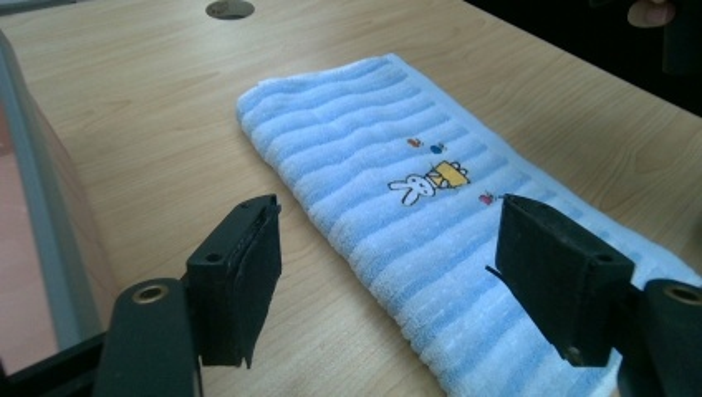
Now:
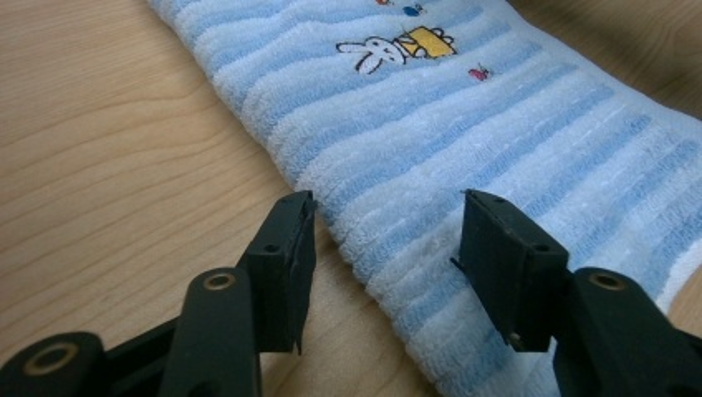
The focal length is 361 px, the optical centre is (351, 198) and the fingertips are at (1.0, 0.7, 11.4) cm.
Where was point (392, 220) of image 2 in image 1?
[435, 311]
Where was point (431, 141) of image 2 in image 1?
[455, 254]
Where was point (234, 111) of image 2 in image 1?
[323, 233]
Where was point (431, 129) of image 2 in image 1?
[455, 246]
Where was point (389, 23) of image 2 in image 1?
[422, 162]
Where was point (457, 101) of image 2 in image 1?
[472, 223]
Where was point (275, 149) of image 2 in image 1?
[355, 262]
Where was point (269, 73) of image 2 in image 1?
[348, 210]
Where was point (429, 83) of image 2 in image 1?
[452, 210]
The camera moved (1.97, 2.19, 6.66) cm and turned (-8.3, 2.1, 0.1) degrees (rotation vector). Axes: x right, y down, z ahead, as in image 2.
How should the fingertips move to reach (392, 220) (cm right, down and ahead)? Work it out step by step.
Same point in image 1: (435, 311)
Lens distortion: small
Without the rotation = (435, 311) rotated by (8.3, -2.1, -0.1) degrees = (419, 255)
Parallax in y = 255 - 220 = 35 px
Pixels from centre = 255 - 198 = 57 px
Depth = (focal length * move down - pixels from centre * move ahead) / parallax = (361 * 2.19 - 57 * 6.66) / 35 = (790.59 - 379.62) / 35 = 410.97 / 35 = 11.7 cm
Right of the camera = (x - centre x) * depth / focal length = (392 - 351) * 11.7 / 361 = 1.3 cm
Down from the camera = (y - centre y) * depth / focal length = (220 - 198) * 11.7 / 361 = 0.7 cm
Offset = (right, down, depth) - fingertips = (1.3, 0.7, 11.7) - (1.0, 0.7, 11.4) = (0.3, 0.0, 0.3) cm
Between the fingers? yes
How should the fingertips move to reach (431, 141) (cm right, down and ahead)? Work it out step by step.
Same point in image 1: (455, 254)
Lens distortion: small
Without the rotation = (455, 254) rotated by (8.3, -2.1, -0.1) degrees = (440, 201)
Parallax in y = 201 - 141 = 60 px
Pixels from centre = 201 - 198 = 3 px
Depth = (focal length * move down - pixels from centre * move ahead) / parallax = (361 * 2.19 - 3 * 6.66) / 60 = (790.59 - 19.98) / 60 = 770.61 / 60 = 12.8 cm
Right of the camera = (x - centre x) * depth / focal length = (431 - 351) * 12.8 / 361 = 2.8 cm
Down from the camera = (y - centre y) * depth / focal length = (141 - 198) * 12.8 / 361 = -2.0 cm
Offset = (right, down, depth) - fingertips = (2.8, -2.0, 12.8) - (1.0, 0.7, 11.4) = (1.8, -2.7, 1.4) cm
Between the fingers? no
